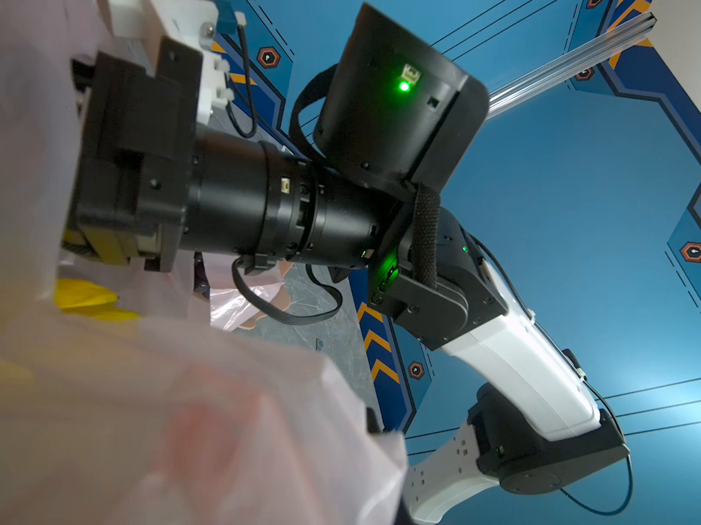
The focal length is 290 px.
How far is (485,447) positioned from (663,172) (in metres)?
0.756

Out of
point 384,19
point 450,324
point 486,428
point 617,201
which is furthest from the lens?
point 617,201

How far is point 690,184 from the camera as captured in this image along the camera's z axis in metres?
0.620

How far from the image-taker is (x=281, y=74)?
629 mm

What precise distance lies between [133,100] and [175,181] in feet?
0.093

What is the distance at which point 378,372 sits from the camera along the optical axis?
0.842 meters

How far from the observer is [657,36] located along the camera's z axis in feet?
2.223

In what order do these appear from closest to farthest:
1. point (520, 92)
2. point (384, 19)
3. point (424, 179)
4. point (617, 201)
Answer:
point (384, 19) → point (424, 179) → point (617, 201) → point (520, 92)

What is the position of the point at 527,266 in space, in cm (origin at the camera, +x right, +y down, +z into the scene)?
(45.5, 0.9, 73.9)

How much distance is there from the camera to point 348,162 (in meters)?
0.136

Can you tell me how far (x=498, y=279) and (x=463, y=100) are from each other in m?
0.132

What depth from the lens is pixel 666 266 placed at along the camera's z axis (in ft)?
2.023

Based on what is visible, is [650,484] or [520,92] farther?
[520,92]

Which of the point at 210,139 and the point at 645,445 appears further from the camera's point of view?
the point at 645,445

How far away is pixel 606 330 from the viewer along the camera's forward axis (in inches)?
25.43

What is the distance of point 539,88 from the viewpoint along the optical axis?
2.555ft

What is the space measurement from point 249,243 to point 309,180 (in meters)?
0.040

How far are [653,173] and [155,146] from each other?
0.958 metres

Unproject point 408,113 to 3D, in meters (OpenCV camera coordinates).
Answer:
(0.023, -0.056, 0.116)

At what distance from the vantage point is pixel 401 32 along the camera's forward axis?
4.18 inches

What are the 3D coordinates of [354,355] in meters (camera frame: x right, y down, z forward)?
(0.010, 0.216, 0.735)

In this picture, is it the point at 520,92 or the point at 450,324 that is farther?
the point at 520,92

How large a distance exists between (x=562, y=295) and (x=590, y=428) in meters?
0.547
